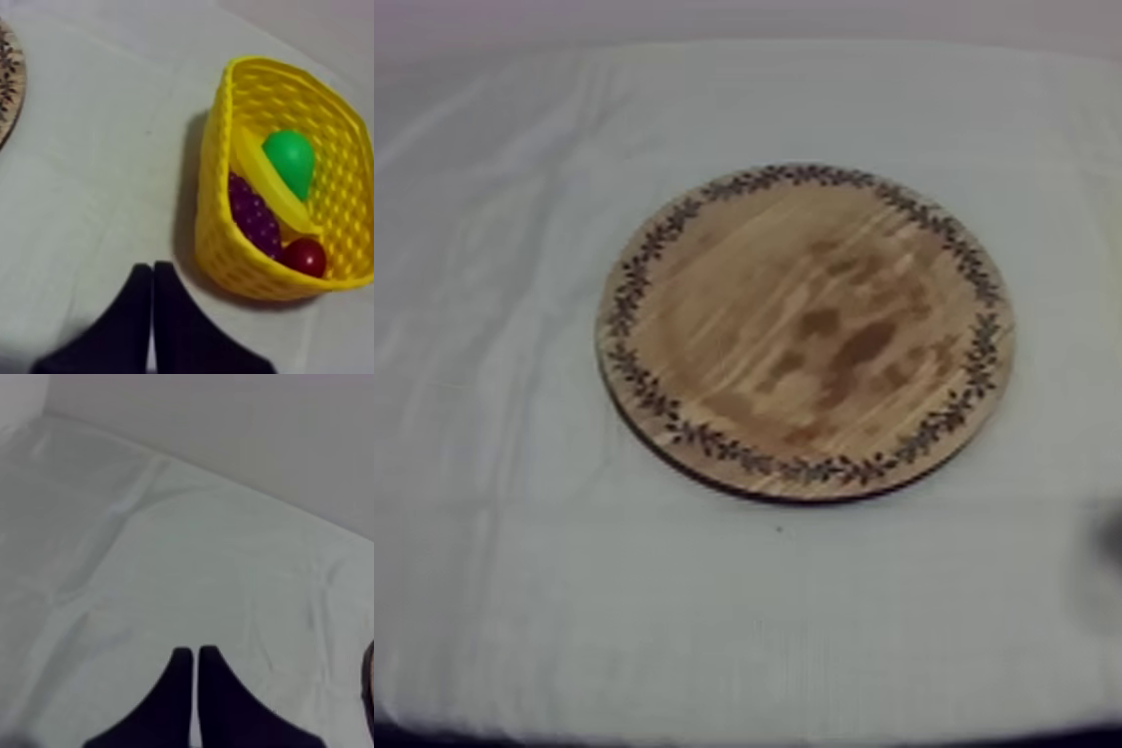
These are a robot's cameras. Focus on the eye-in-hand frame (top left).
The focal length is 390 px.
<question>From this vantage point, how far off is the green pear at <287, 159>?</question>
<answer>36.6 centimetres</answer>
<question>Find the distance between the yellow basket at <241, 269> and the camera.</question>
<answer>27.3 centimetres</answer>
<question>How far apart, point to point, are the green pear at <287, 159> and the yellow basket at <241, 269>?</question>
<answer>14.3 centimetres</answer>
